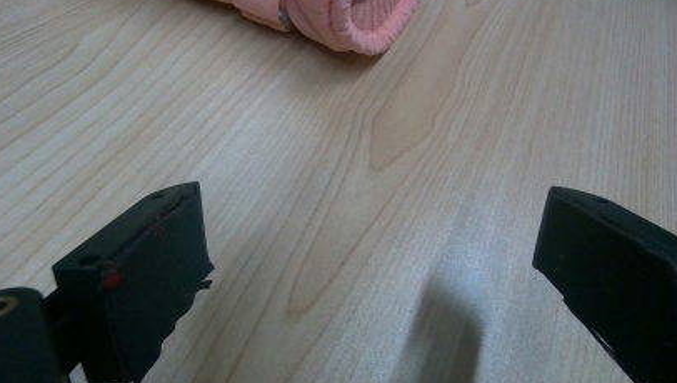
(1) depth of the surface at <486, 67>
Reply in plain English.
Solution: I'd say 0.172 m.
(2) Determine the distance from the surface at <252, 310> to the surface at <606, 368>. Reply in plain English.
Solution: Close to 0.105 m.
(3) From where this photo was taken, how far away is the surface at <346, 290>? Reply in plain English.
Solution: 0.109 m or so.
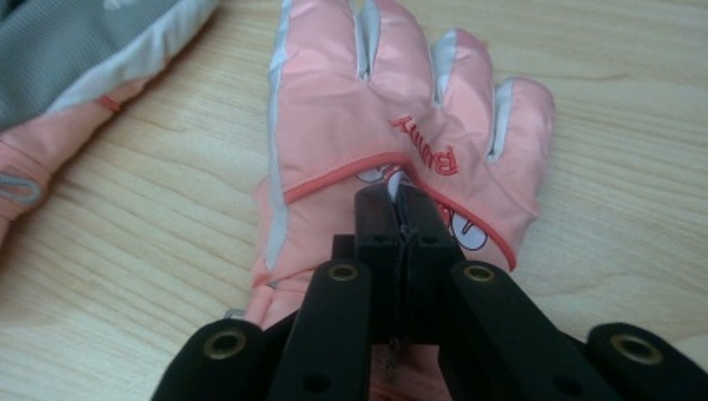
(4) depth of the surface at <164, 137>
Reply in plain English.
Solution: I'd say 0.166 m.
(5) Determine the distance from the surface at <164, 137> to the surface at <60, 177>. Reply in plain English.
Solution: Close to 0.047 m.
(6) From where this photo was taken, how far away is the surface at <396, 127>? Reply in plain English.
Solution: 0.116 m or so.
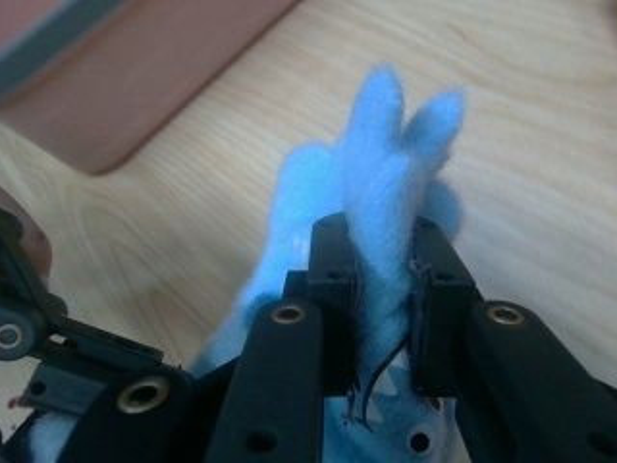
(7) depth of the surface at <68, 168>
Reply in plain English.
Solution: I'd say 0.292 m.
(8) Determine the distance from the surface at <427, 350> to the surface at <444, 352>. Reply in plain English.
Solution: Close to 0.003 m.
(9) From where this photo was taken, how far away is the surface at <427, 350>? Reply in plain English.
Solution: 0.073 m or so.
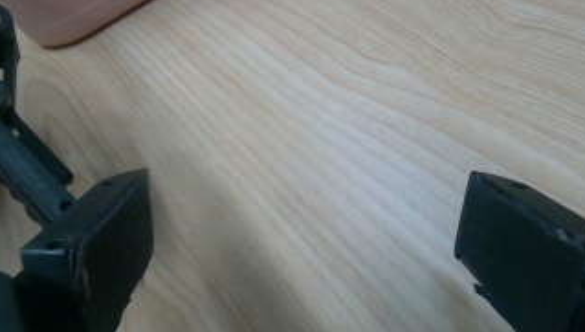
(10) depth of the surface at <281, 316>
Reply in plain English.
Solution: I'd say 0.115 m.
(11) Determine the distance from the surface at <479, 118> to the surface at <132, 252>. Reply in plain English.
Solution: Close to 0.122 m.
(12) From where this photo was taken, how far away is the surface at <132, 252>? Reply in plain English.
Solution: 0.078 m or so.
